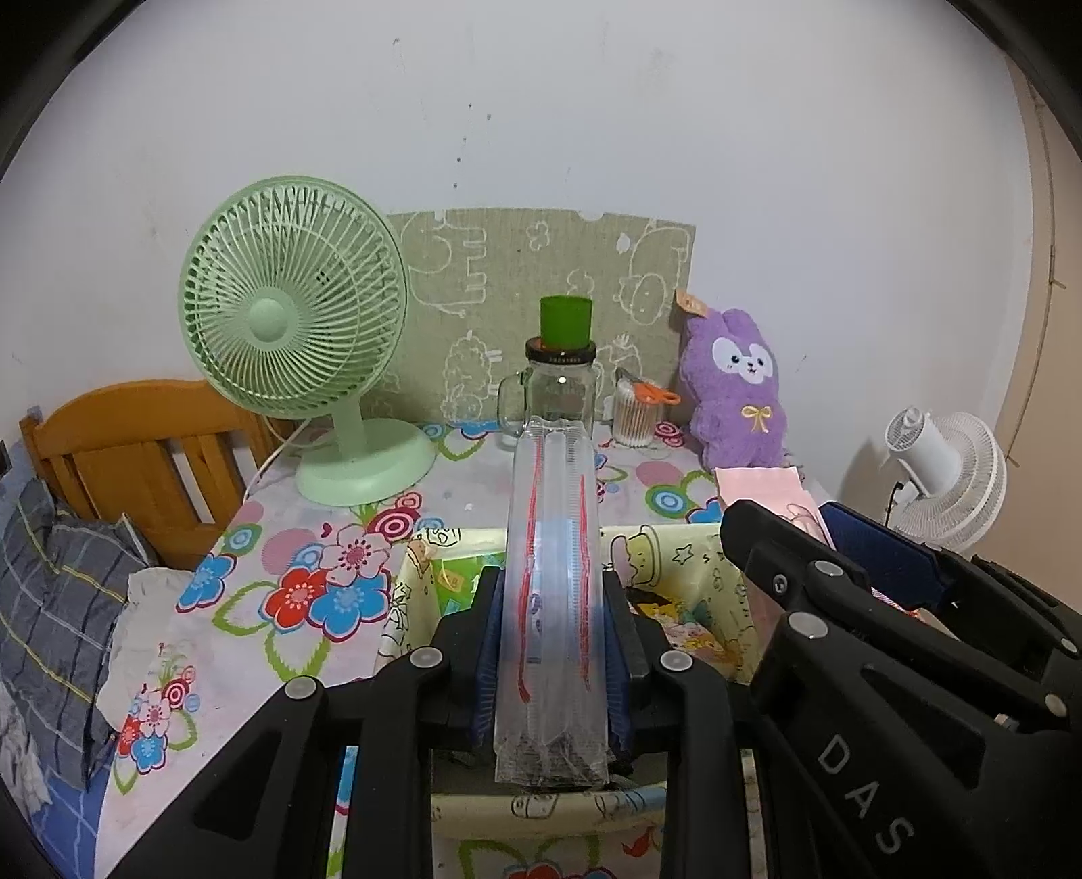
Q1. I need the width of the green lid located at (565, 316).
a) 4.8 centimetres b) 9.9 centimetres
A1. a) 4.8 centimetres

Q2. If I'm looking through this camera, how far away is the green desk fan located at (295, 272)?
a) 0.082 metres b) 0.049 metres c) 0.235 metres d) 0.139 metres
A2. c) 0.235 metres

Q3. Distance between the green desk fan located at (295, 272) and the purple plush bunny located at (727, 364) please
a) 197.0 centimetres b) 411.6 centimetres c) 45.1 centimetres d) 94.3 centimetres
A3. c) 45.1 centimetres

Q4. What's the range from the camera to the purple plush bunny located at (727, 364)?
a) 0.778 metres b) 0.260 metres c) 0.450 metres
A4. c) 0.450 metres

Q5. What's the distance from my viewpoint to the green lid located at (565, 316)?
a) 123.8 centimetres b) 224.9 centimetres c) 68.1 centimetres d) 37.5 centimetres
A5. d) 37.5 centimetres

